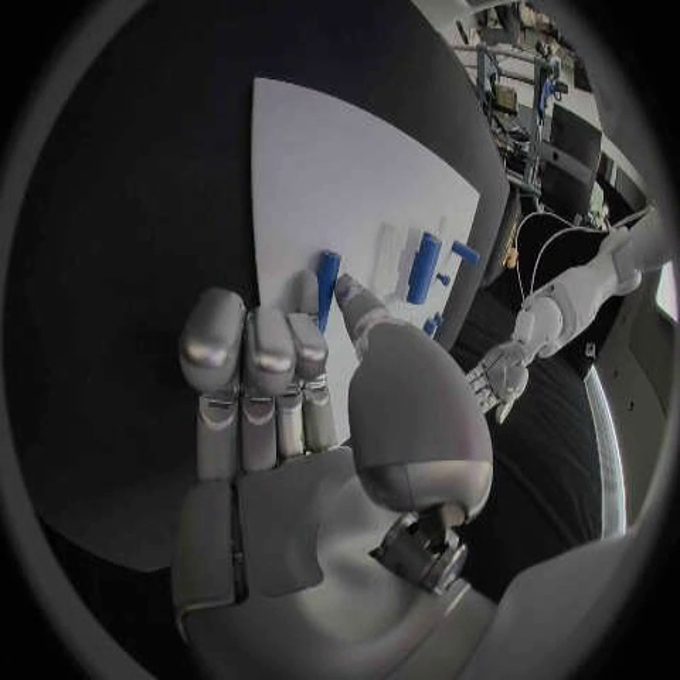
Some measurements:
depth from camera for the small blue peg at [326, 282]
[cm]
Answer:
13.2 cm
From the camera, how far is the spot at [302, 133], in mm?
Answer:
81 mm
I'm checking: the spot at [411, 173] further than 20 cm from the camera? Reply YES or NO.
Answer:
NO
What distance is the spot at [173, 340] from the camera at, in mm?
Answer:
95 mm
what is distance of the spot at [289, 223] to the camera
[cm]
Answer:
10.5 cm
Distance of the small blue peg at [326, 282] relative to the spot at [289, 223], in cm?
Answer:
4.2 cm
